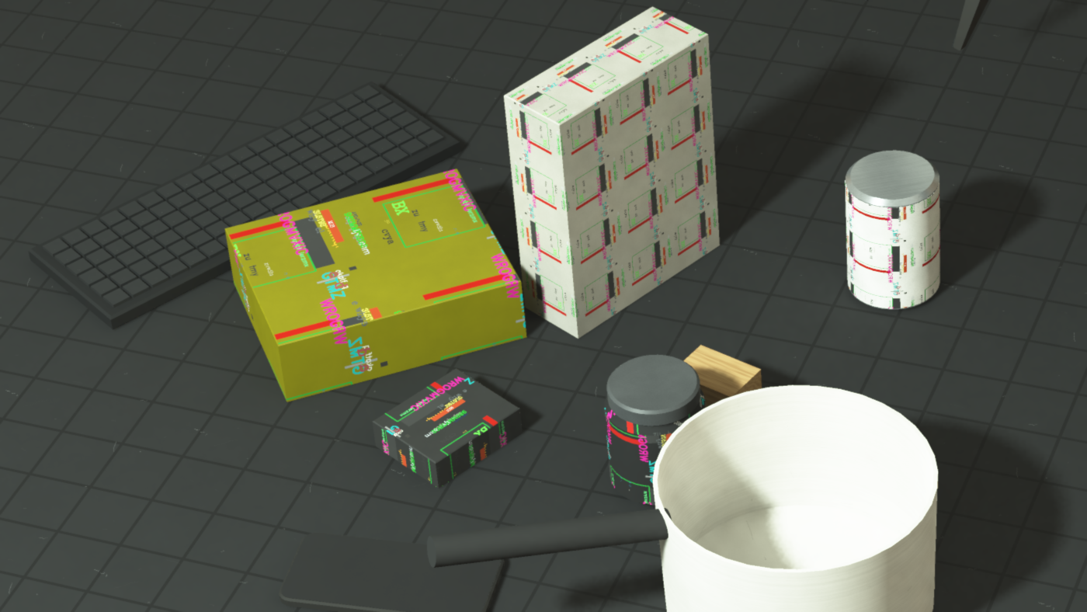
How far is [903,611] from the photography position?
91.61 inches

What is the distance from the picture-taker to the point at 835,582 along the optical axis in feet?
7.455

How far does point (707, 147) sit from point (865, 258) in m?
0.158

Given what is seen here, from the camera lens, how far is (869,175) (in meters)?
2.623

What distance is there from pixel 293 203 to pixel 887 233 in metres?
0.524

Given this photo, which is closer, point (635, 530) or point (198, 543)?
point (635, 530)

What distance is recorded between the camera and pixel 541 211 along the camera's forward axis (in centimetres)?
261.5

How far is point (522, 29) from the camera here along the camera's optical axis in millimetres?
3029

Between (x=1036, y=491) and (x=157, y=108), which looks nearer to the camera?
(x=1036, y=491)

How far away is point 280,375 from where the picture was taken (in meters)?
2.625

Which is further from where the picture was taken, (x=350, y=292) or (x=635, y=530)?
(x=350, y=292)

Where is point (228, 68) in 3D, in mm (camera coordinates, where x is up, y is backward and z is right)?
(215, -3014, -285)

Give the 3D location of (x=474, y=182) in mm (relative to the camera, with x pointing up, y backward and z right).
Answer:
(105, -2845, -59)

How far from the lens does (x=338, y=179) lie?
283.6 centimetres

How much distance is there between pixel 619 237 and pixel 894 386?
0.819 feet

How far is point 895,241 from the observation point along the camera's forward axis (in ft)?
8.584

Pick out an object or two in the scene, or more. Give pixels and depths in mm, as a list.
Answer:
- can (893, 230): 2610 mm
- box (447, 428): 2549 mm

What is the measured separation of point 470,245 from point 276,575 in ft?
1.159
